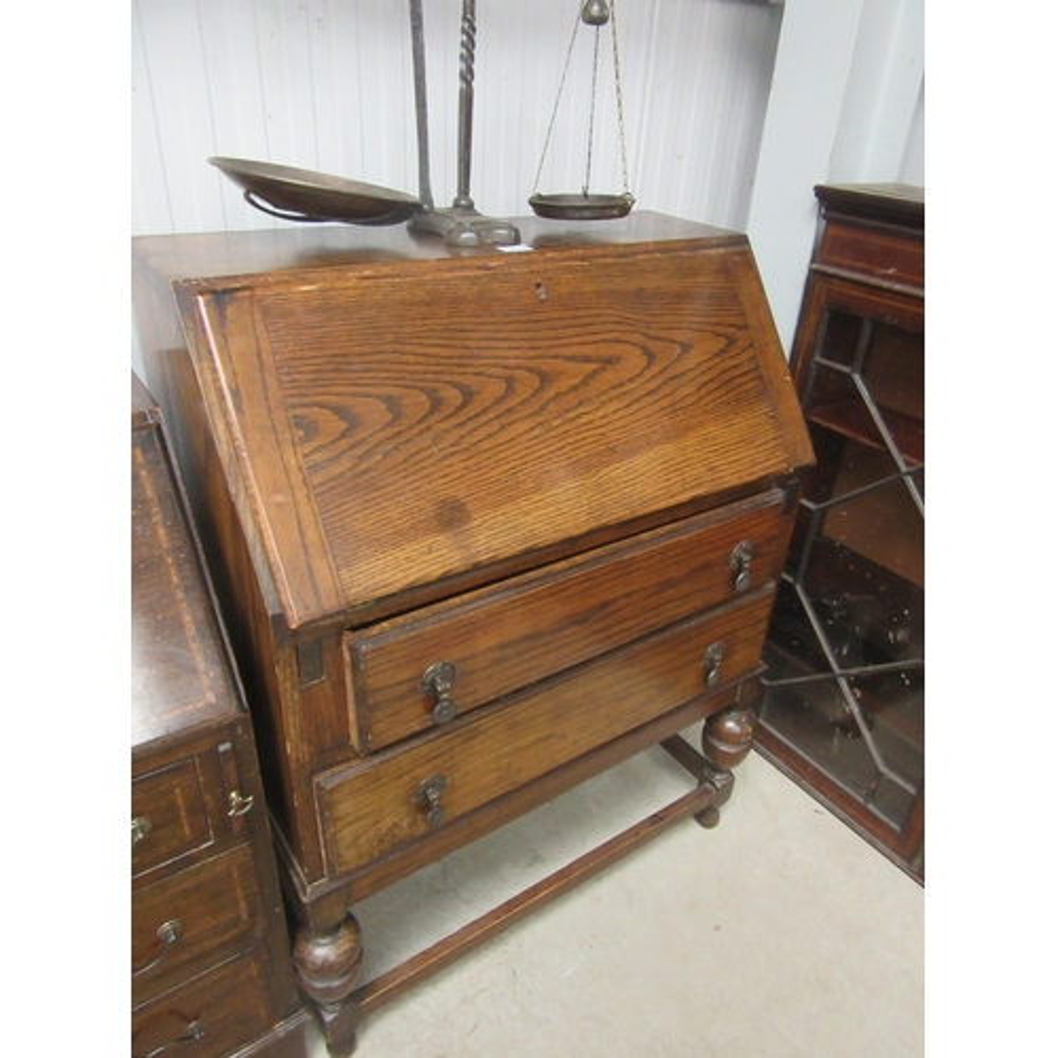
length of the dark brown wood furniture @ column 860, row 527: 1.1 m
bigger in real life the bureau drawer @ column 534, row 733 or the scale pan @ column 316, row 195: the bureau drawer
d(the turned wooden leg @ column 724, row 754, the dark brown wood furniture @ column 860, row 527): 0.5 m
